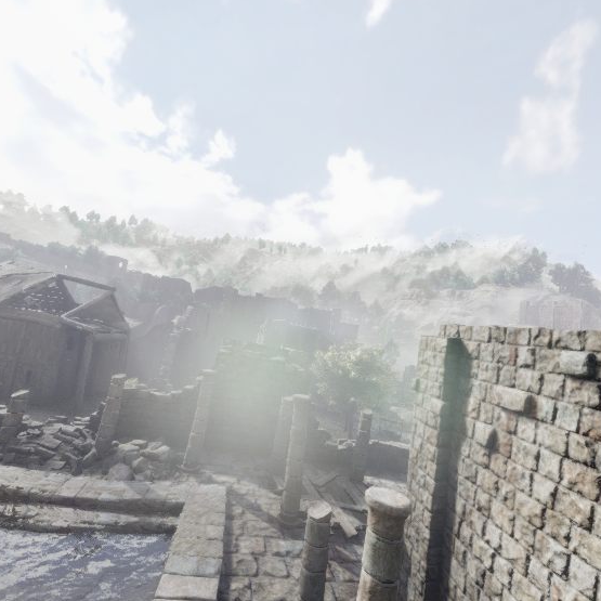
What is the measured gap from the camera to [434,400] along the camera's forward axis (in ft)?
27.2

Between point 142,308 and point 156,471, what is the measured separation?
170 ft

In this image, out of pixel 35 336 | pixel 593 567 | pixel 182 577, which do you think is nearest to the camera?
pixel 593 567

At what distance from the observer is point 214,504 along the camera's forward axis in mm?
10966

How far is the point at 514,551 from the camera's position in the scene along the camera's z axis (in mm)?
6006

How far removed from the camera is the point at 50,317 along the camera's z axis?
910 inches

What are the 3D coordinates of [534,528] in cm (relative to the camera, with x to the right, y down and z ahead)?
(381, 373, 573)

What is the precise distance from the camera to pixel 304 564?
7815 mm

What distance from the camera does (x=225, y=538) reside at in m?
9.92

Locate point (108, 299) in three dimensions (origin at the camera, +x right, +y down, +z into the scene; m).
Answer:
(-15.50, -0.02, 28.06)

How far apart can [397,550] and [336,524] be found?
714 centimetres

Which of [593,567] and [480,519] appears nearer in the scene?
[593,567]

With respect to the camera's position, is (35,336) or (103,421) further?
(35,336)

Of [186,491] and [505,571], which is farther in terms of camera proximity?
[186,491]

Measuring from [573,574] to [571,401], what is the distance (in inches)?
94.4

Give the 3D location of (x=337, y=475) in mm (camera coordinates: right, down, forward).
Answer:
(1637, 7835, 15597)

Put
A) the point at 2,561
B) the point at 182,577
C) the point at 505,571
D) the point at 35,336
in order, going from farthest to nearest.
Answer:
1. the point at 35,336
2. the point at 2,561
3. the point at 182,577
4. the point at 505,571

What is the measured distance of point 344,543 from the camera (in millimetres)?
10782

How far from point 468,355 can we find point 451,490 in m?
3.02

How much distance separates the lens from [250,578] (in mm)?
8534

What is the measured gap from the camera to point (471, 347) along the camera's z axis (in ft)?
26.0

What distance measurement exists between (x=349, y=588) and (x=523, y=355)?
23.6 ft

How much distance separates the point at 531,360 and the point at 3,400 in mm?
27970
